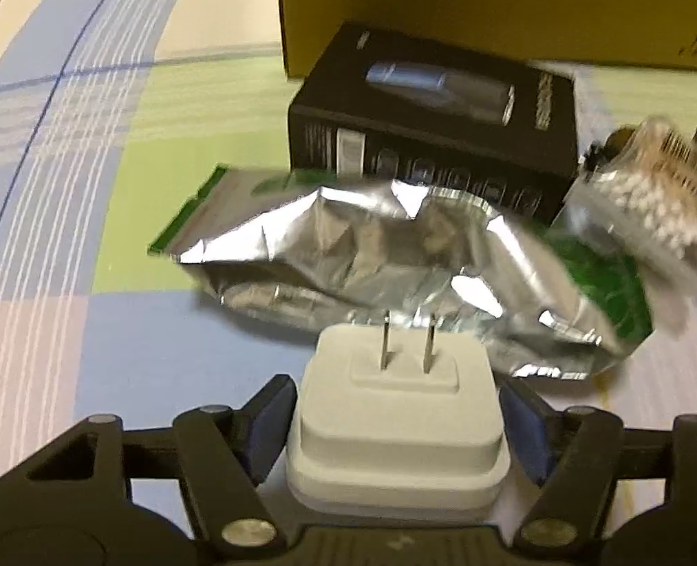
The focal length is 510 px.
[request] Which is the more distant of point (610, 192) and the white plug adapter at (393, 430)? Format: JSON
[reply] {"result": "point (610, 192)"}
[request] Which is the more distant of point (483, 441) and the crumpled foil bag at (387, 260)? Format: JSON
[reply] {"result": "crumpled foil bag at (387, 260)"}
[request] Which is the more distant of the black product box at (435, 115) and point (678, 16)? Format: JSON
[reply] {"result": "point (678, 16)"}
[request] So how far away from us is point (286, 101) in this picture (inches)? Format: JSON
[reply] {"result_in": 10.9}
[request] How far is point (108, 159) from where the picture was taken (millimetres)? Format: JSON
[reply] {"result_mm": 256}
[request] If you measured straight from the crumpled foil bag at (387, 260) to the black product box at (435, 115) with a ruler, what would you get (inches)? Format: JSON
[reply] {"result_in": 2.8}
